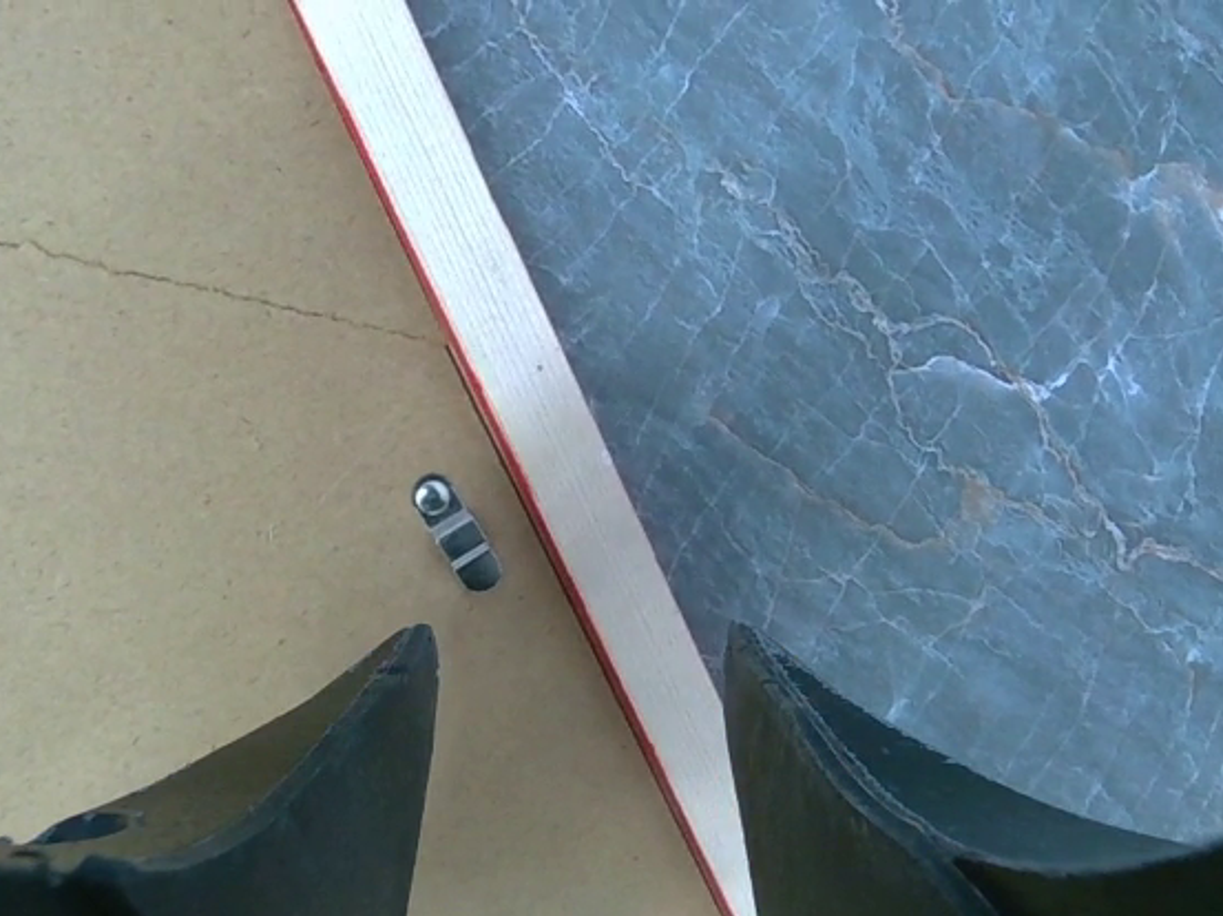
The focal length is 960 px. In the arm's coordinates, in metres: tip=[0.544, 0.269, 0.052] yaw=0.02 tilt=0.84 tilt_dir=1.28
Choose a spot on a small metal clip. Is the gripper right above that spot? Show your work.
Small metal clip: pixel (456, 534)
Where the gripper would land: (530, 612)
Gap right in the image ≈ -0.014 m
Gap up in the image ≈ 0.015 m
Image right, in the arm's axes = (cos(yaw), sin(yaw)) = (cos(0.02), sin(0.02)) = (1.000, 0.020)
Image up, in the arm's axes = (-sin(yaw), cos(yaw)) = (-0.020, 1.000)
Move = gap right * image right + gap up * image up = -0.014 * (1.000, 0.020) + 0.015 * (-0.020, 1.000) = (-0.014, 0.015) m
Goal = tip + move = (0.544, 0.269) + (-0.014, 0.015) = (0.530, 0.284) m
Length of the move = sqrt((-0.014)^2 + 0.015^2) = 0.021 m
Lined up (within 0.02 m)? 0.021 >= 0.02, so no
